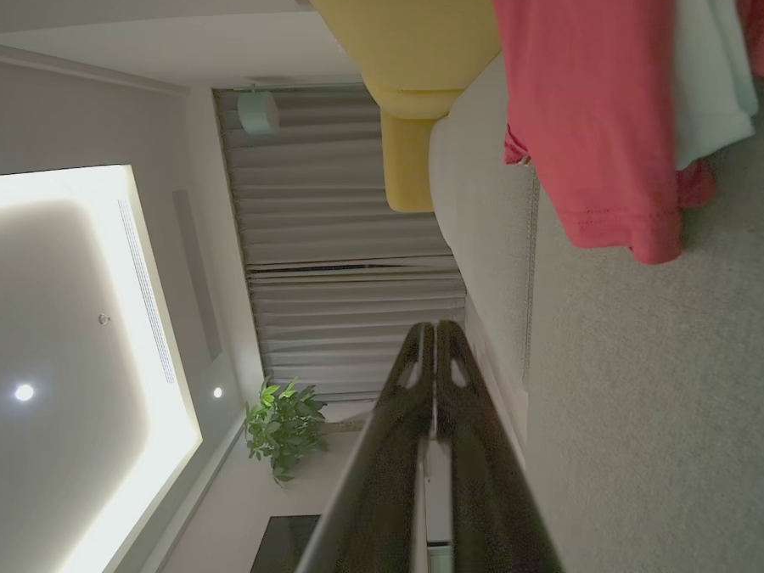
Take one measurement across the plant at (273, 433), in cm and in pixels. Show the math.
Physical span: about 65.8 cm
Edges: (250, 453), (315, 399)
Apparent span = sqrt((315 - 250)^2 + (453 - 399)^2) = 85 px
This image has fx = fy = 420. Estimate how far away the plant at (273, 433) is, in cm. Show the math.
Distance from the camera = focal length * physical span / apparent span = 420 * 65.8 / 85 = 325.1 cm
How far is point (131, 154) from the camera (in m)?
2.731
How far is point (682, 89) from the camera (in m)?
0.131
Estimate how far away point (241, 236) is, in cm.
373.3
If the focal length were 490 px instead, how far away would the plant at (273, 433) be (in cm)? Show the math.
Distance from the camera = focal length * physical span / apparent span = 490 * 65.8 / 85 = 379.3 cm
